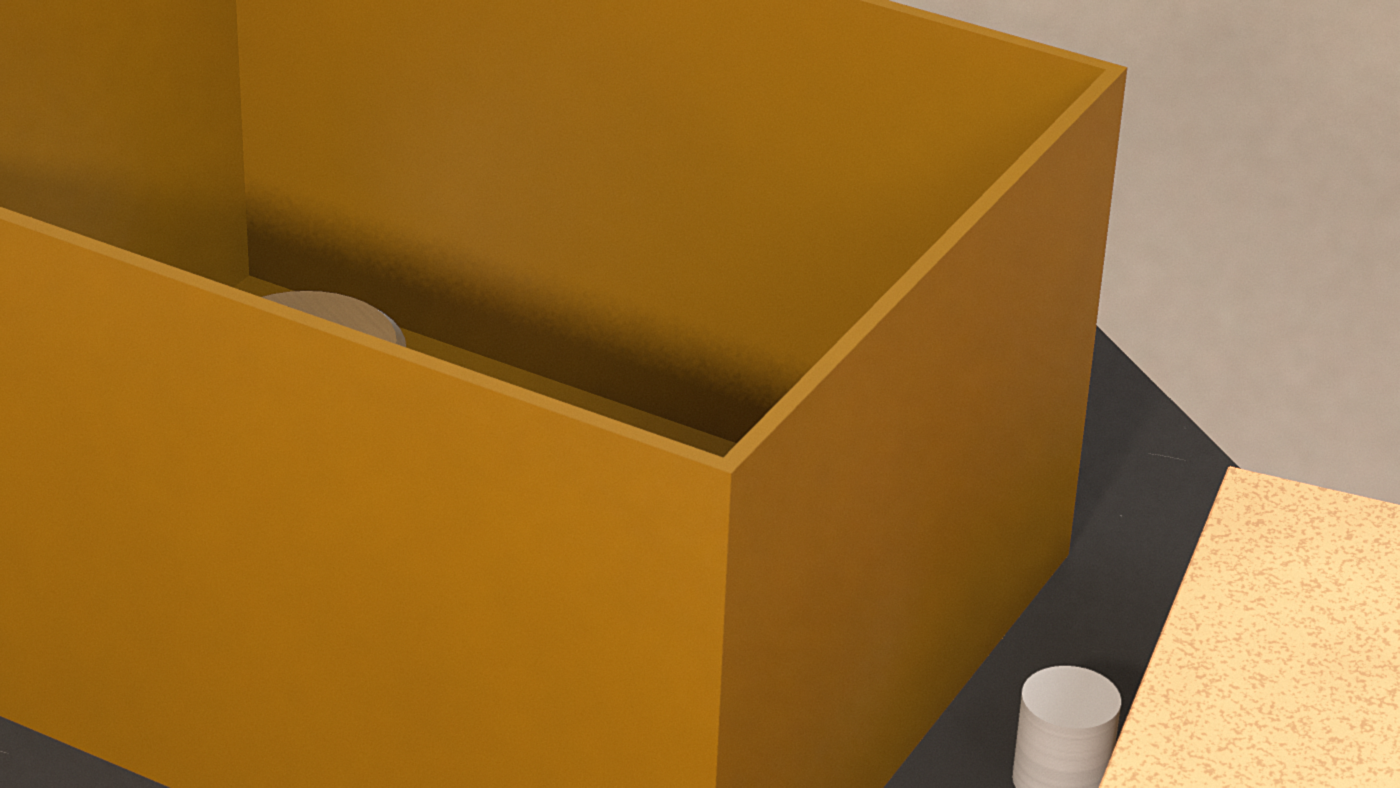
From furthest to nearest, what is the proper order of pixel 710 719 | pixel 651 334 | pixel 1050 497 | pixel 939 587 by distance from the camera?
pixel 651 334 > pixel 1050 497 > pixel 939 587 > pixel 710 719

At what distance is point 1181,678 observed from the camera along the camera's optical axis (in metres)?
1.113

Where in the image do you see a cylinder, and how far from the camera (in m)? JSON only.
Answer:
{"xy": [1065, 729], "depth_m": 1.179}

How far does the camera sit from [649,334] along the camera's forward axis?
54.16 inches

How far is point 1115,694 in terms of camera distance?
1.195 m

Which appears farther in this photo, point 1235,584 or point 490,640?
point 1235,584

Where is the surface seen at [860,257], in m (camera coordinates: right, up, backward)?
(0.063, 0.053, -1.302)

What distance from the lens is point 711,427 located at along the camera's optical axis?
1383 mm

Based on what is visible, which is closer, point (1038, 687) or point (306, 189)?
point (1038, 687)

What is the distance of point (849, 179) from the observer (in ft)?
4.220

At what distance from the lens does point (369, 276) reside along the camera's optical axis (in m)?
1.439

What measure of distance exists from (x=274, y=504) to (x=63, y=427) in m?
0.087

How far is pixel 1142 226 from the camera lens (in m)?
3.322

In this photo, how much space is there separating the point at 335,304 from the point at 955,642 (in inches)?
12.69

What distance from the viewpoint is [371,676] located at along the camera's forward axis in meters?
1.110

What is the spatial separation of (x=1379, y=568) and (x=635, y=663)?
28.7cm

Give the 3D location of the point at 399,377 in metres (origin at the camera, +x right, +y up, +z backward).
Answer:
(-0.093, 0.005, -1.036)

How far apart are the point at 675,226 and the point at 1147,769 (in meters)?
0.362
